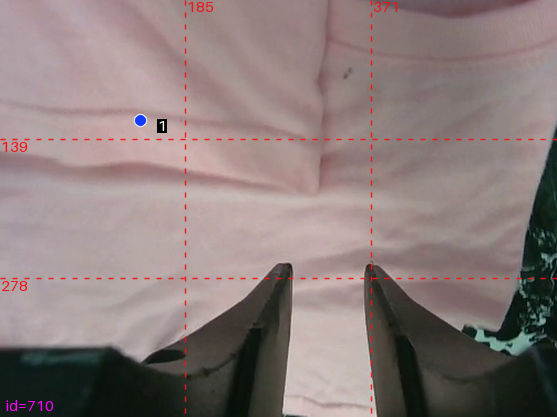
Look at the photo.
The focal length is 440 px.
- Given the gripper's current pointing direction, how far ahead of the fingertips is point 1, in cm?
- ~5.7 cm
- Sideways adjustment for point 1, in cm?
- 7.3 cm left
